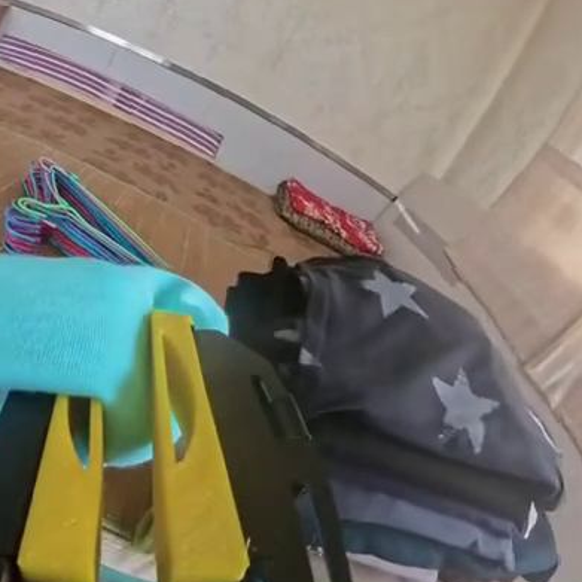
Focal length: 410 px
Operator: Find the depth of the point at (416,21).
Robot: Depth: 86.2in.
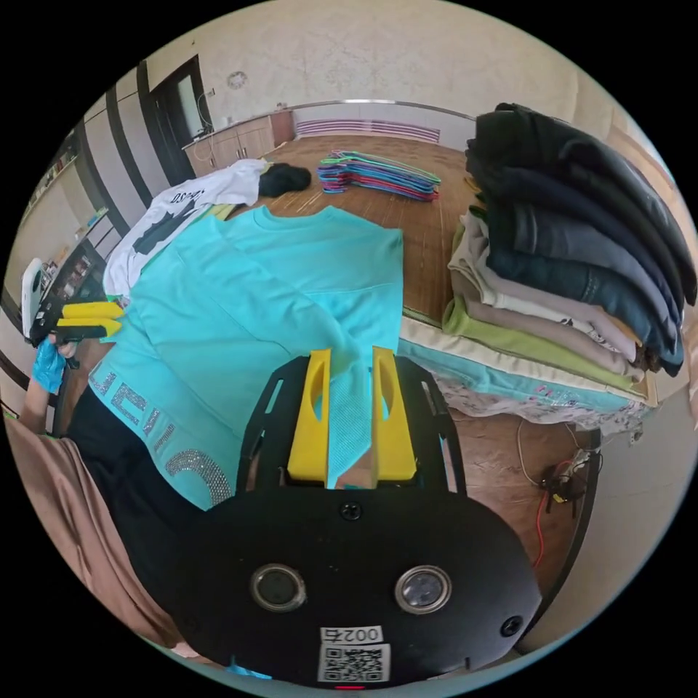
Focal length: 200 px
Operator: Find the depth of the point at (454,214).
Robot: Depth: 20.0in.
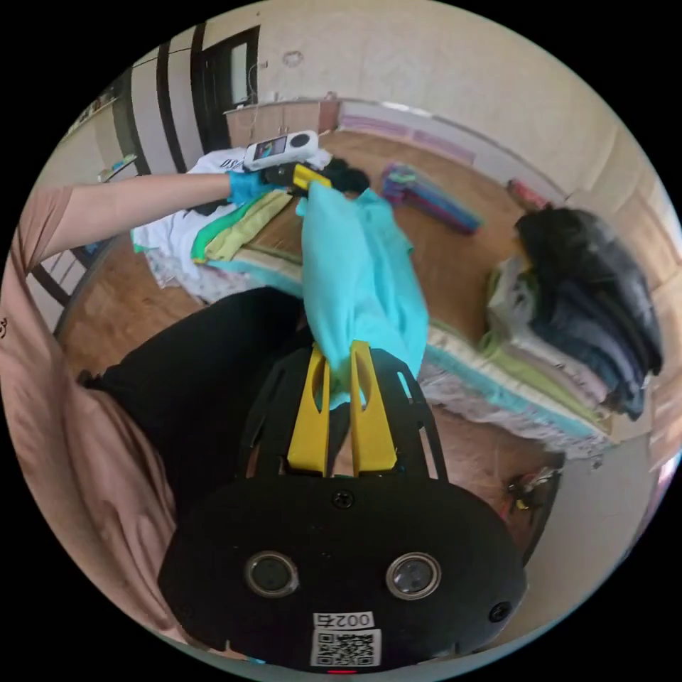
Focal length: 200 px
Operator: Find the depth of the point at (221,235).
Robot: Depth: 16.3in.
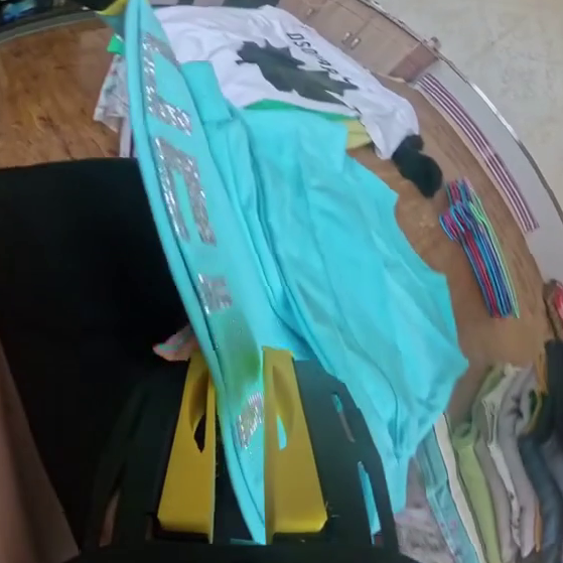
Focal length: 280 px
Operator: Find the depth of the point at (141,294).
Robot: Depth: 8.4in.
